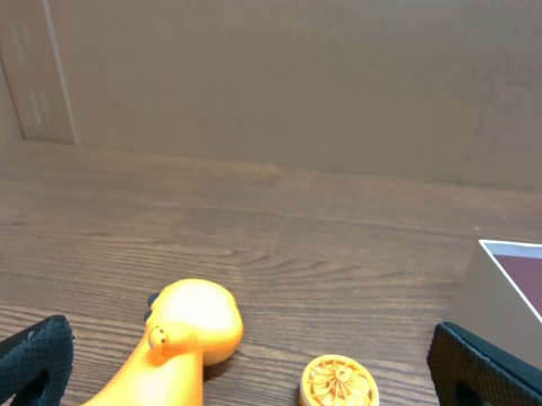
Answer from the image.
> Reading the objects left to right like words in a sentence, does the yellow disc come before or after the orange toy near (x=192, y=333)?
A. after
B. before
A
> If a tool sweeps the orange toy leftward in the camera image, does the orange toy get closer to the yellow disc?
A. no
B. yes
A
